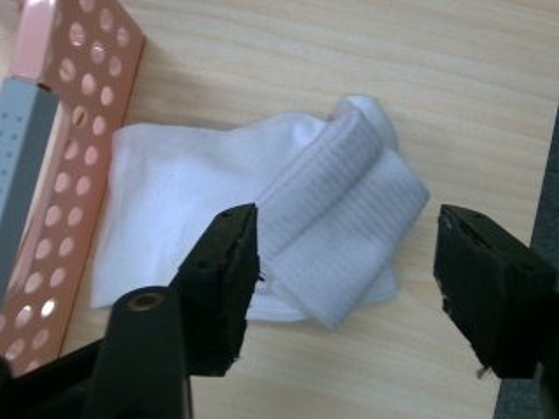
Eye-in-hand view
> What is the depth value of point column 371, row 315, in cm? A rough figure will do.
19
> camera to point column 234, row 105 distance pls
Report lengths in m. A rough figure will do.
0.21
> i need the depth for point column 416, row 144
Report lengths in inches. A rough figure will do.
8
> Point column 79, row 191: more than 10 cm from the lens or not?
yes
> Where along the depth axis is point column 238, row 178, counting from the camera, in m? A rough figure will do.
0.20
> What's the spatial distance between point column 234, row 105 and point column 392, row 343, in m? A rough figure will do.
0.15
